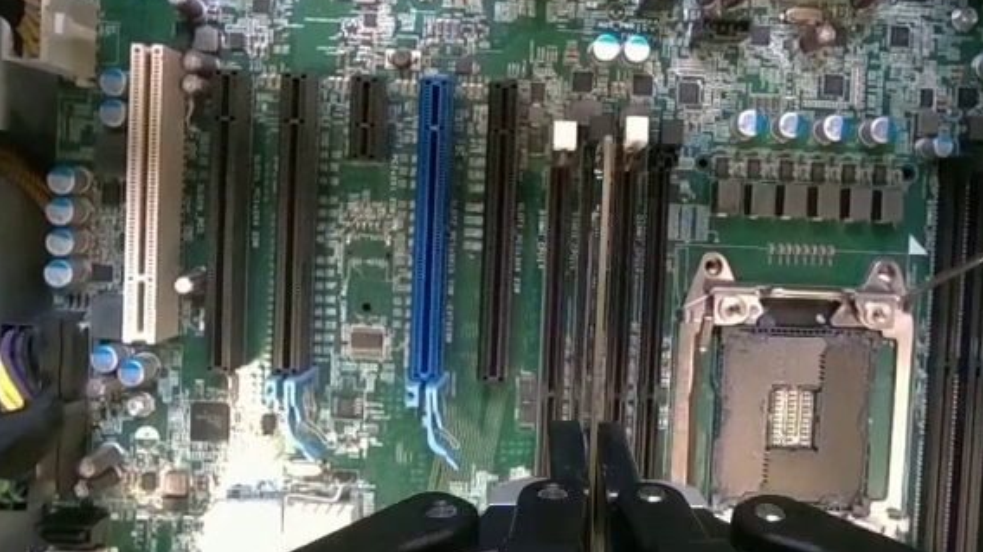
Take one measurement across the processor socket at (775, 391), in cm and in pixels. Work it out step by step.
Actual span ≈ 7.7 cm
Opposite edges: (672, 387), (909, 398)
Apparent span = √((909 − 672)² + (398 − 387)²) = 237 px
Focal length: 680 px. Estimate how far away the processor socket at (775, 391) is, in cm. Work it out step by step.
Depth = focal length × actual span ÷ apparent span = 680 × 7.7 ÷ 237 = 22.1 cm
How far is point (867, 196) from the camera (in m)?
0.21
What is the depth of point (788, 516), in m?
0.10
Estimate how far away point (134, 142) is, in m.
0.19
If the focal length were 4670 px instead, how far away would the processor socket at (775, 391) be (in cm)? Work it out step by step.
Depth = focal length × actual span ÷ apparent span = 4670 × 7.7 ÷ 237 = 151.7 cm
